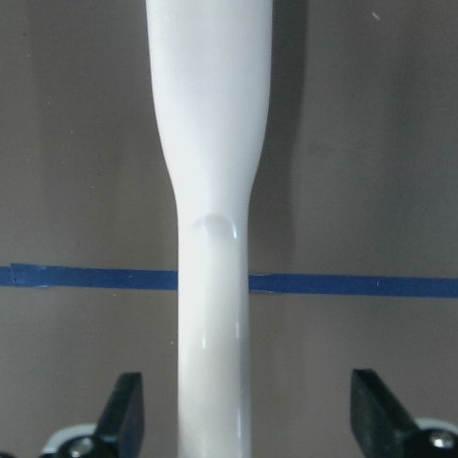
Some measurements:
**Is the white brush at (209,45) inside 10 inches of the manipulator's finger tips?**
yes

